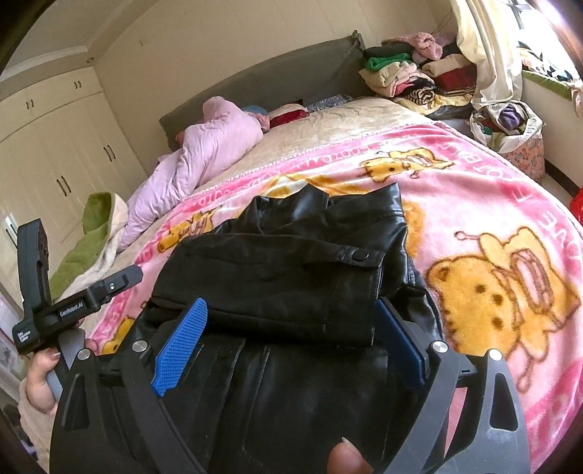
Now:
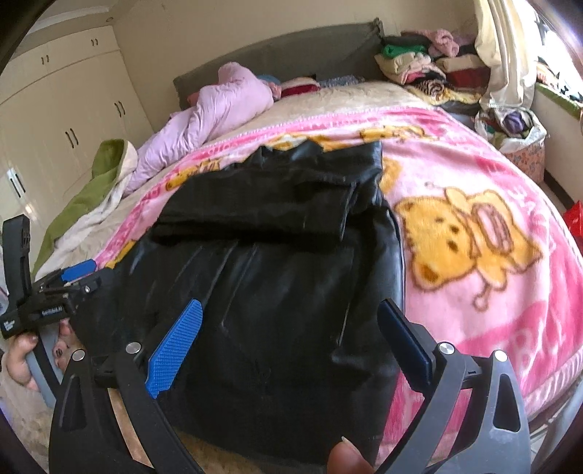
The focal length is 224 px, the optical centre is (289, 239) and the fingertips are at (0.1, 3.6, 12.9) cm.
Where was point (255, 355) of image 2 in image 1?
out of view
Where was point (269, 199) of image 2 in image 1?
[274, 283]
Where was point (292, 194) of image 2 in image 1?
[301, 276]
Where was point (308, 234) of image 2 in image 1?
[331, 342]
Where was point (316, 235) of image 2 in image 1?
[341, 343]
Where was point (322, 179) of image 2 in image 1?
[339, 257]
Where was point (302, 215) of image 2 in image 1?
[320, 315]
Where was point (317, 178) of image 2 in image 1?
[332, 255]
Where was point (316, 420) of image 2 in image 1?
out of view
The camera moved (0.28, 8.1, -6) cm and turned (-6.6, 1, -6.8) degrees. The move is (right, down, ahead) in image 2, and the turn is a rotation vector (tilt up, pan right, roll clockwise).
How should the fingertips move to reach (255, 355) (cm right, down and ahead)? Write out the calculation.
In image 1: out of view, so can't triangulate
Depth ≈ 18.4 cm
Right of the camera ≈ -3.1 cm
Down from the camera ≈ 10.7 cm
Offset = (right, down, depth) - fingertips = (-3.1, 10.7, 18.4) - (0.1, 3.6, 12.9) = (-3.2, 7.1, 5.5) cm
Between the fingers? no
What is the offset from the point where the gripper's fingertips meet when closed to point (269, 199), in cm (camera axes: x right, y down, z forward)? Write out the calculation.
In image 1: (274, 283)
Lens distortion: small
Corrected for the turn = (274, 283) rotated by (6.6, -1, 6.8) degrees = (267, 255)
Disparity in y = 255 - 199 = 56 px
Pixels from centre = 255 - 239 = 16 px
Depth = (focal length * move down - pixels from centre * move ahead) / disparity = (224 * 8.1 - 16 * (-6)) / 56 = (1814.4 - (-96)) / 56 = 1910.4 / 56 = 34.1 cm
Right of the camera = (x - centre x) * depth / focal length = (269 - 289) * 34.1 / 224 = -3.0 cm
Down from the camera = (y - centre y) * depth / focal length = (199 - 239) * 34.1 / 224 = -6.1 cm
Offset = (right, down, depth) - fingertips = (-3.0, -6.1, 34.1) - (0.1, 3.6, 12.9) = (-3.1, -9.7, 21.2) cm
Between the fingers? no
